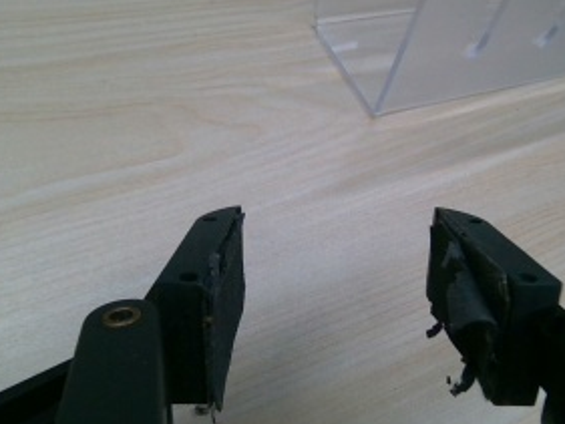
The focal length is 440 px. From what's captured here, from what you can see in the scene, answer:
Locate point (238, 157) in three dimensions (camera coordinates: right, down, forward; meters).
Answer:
(-0.016, -0.020, 0.166)

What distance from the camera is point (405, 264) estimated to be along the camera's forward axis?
0.491 feet

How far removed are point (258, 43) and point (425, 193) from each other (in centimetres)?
10.4

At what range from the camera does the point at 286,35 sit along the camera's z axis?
21.0 centimetres

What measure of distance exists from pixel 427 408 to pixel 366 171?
87 millimetres

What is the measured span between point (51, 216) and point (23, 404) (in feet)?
0.304

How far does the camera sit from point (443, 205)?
165mm

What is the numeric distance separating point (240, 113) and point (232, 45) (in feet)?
0.140

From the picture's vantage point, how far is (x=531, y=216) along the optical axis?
0.550 ft

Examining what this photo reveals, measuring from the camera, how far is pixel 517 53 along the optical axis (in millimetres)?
184

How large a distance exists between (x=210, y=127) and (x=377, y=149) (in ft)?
0.220

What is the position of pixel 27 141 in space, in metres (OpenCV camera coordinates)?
(-0.090, -0.025, 0.159)

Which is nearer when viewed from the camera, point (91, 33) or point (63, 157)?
point (63, 157)

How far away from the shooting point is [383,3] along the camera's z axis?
0.223 meters

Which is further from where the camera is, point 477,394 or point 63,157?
point 63,157

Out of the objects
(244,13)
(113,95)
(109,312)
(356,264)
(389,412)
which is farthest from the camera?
(244,13)

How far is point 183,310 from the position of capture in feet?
0.241

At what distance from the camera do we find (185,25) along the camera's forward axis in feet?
0.671

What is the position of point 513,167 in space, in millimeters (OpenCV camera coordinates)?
(98, -19, 181)

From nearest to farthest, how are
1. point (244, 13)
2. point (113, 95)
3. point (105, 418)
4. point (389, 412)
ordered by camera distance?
point (105, 418), point (389, 412), point (113, 95), point (244, 13)

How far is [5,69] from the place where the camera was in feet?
0.578

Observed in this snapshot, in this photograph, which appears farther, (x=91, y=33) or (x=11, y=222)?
(x=91, y=33)
